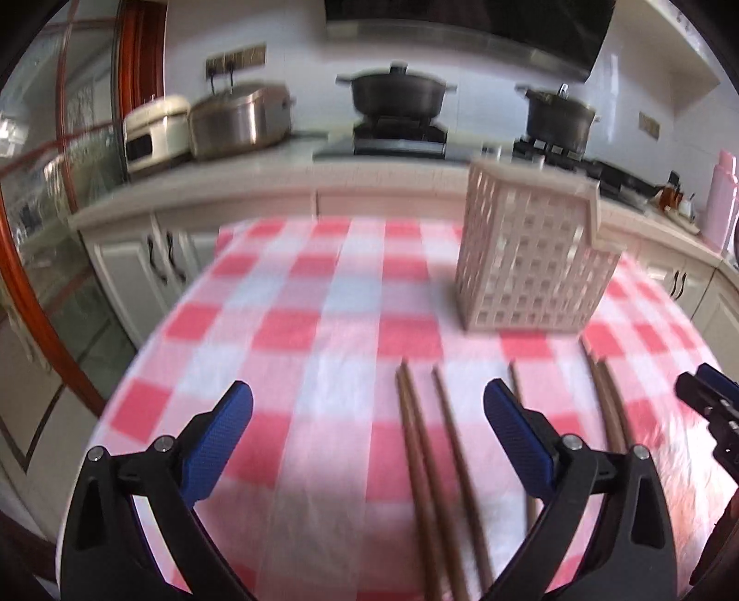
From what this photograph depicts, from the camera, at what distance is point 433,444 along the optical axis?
17.0cm

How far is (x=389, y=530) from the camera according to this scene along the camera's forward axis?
0.12m

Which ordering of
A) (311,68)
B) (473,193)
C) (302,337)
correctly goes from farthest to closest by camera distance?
(311,68), (302,337), (473,193)

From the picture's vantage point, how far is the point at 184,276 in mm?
572

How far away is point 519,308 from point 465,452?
0.440 ft

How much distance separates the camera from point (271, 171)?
1.343ft

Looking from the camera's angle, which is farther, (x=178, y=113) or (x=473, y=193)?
(x=178, y=113)

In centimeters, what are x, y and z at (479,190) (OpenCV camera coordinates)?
(8.9, -9.1, 20.5)

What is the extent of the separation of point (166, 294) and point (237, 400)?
2.302 feet

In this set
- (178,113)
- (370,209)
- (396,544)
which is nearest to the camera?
(396,544)

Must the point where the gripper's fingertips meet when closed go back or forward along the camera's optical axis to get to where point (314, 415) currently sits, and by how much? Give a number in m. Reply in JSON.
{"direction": "forward", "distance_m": 0.058}

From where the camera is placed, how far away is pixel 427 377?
8.49 inches

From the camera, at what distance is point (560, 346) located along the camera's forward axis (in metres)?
0.23

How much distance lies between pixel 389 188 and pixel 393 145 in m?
0.22

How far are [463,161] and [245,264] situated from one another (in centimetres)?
43.1

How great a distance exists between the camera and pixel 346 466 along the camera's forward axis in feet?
0.52

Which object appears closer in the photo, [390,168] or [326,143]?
[390,168]

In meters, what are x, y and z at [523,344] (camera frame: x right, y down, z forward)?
(0.147, 0.038, 0.241)

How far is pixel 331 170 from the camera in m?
0.41

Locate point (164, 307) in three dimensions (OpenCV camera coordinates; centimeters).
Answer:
(-55.8, 0.8, 63.8)

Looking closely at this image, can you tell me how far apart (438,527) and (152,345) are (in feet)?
0.99

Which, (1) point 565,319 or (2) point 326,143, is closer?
(1) point 565,319

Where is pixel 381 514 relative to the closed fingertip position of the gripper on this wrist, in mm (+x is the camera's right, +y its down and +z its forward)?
(8, 87, 3)

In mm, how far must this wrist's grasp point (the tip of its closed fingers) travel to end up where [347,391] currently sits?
82

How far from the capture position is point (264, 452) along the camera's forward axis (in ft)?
0.54

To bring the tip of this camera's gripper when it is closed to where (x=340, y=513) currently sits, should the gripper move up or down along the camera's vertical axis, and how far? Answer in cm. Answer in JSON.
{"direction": "down", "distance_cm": 8.8}

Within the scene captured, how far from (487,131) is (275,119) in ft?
2.34
